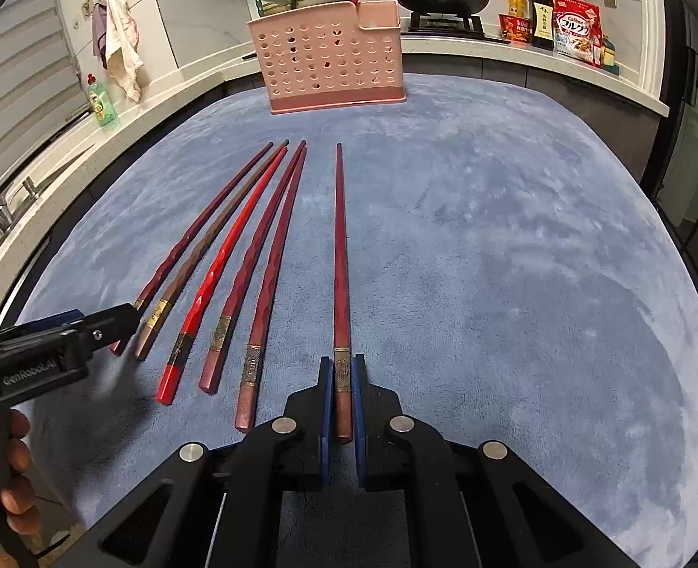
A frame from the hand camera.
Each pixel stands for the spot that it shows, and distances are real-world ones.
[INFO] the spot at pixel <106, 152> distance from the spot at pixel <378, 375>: 558 mm
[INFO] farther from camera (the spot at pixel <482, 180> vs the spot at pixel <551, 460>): The spot at pixel <482, 180>
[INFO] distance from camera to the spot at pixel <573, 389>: 101 mm
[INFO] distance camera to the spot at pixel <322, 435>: 73 mm
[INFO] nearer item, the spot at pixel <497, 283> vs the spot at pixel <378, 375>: The spot at pixel <378, 375>
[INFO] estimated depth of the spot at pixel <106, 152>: 353 mm
